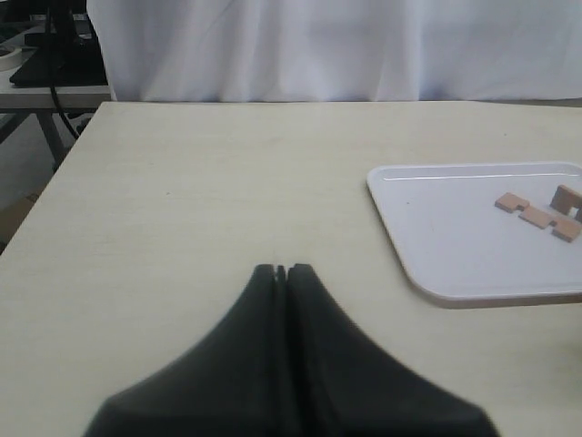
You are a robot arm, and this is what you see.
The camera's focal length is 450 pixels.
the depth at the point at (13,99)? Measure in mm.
718
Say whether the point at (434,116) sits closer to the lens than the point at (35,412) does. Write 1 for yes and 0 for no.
0
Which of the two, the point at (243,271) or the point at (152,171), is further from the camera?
point at (152,171)
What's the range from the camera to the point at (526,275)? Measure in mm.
368
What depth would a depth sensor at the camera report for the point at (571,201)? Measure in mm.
438
